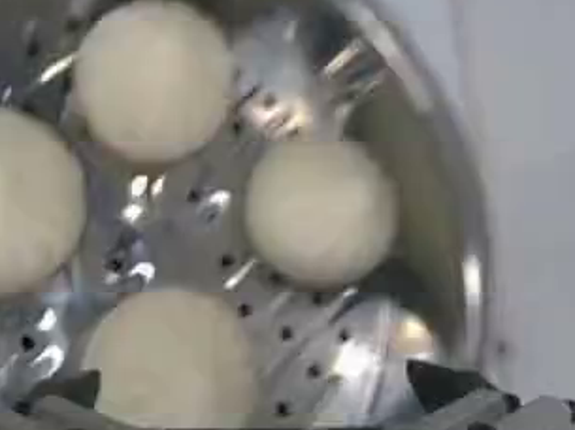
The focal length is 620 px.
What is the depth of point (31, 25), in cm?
28.8
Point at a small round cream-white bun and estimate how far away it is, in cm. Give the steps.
Position in the image: (321, 206)
Edges: (246, 213), (396, 213)
Span in the image = 396 - 246 = 150 px
Physical span ≈ 6.8 cm
Distance from the camera = focal length · physical span / span in the image = 620 · 6.8 / 150 = 28.1 cm
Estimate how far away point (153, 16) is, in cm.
26.1
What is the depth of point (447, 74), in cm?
57.5
